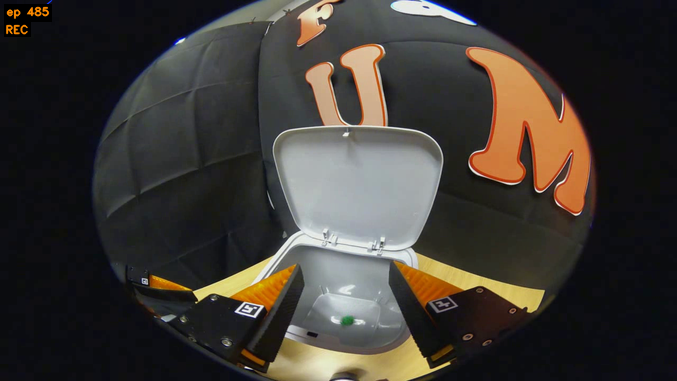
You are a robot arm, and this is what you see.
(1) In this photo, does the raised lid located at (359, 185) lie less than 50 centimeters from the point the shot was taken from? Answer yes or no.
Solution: yes
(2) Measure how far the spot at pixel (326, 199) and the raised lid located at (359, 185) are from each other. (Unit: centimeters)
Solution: roughly 5.4 centimeters
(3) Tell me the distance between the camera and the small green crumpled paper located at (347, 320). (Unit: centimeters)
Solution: roughly 33.8 centimeters
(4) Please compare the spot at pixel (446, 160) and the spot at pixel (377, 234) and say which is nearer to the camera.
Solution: the spot at pixel (377, 234)
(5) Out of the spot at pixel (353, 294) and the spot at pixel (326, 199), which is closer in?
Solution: the spot at pixel (326, 199)
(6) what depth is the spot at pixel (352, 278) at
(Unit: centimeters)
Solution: roughly 33.6 centimeters
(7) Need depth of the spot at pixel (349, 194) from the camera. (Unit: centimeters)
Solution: roughly 21.4 centimeters
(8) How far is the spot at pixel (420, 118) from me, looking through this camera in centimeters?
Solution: roughly 29.0 centimeters
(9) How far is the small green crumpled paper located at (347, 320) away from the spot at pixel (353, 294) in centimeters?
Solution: roughly 8.9 centimeters
